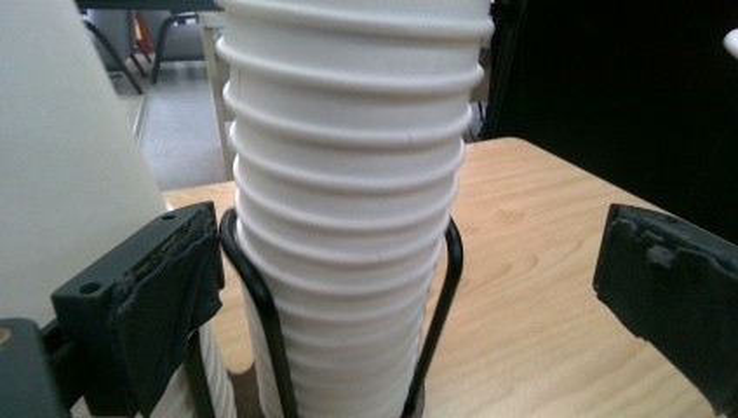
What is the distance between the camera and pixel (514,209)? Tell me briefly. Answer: Along the camera's viewing axis, pixel (514,209) is 43.0 cm out.
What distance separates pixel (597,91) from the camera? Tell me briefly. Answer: Seen from the camera, pixel (597,91) lies at a depth of 122.6 cm.
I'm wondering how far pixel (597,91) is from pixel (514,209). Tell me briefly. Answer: The segment joining pixel (514,209) and pixel (597,91) has a length of 105.9 cm.
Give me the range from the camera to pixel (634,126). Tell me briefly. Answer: Along the camera's viewing axis, pixel (634,126) is 112.4 cm out.
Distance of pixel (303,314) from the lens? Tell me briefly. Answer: Pixel (303,314) sits 13.6 cm from the camera.
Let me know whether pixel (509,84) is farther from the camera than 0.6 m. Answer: yes
